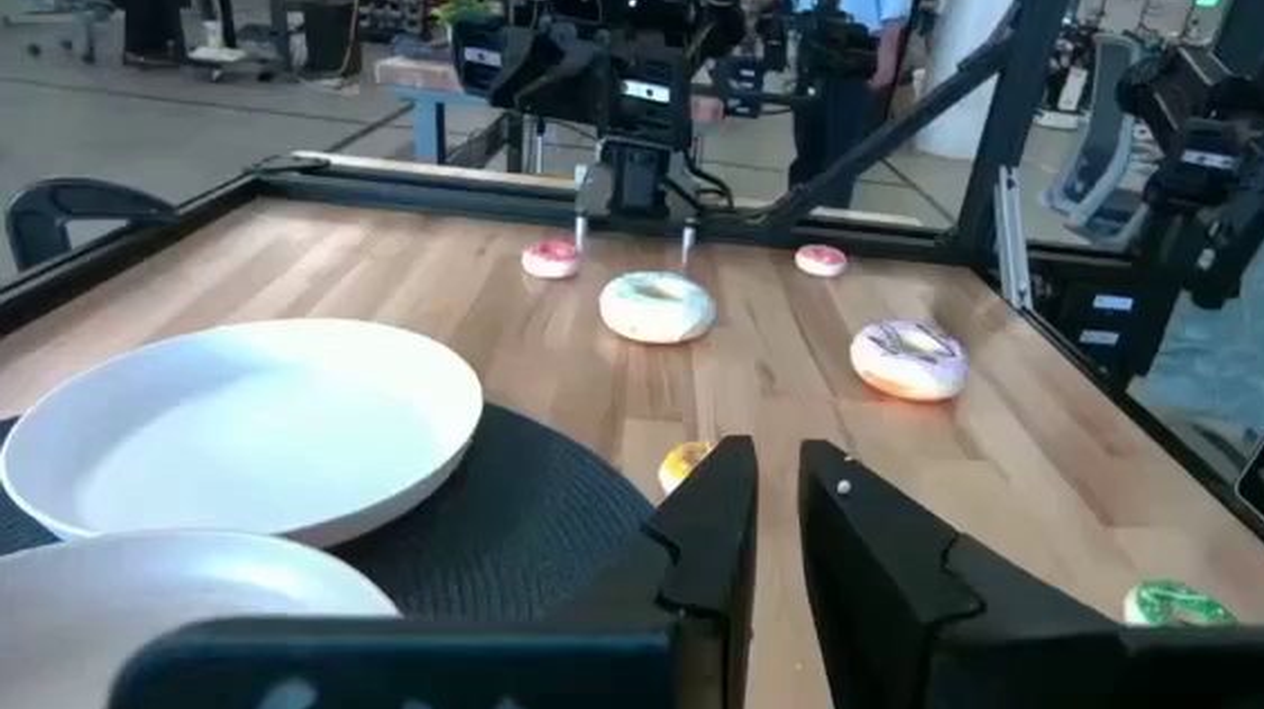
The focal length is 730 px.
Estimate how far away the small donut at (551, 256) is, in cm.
60.2
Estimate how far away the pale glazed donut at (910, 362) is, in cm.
49.7
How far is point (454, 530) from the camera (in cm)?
33.0
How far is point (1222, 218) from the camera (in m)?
0.672
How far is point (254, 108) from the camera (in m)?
3.718
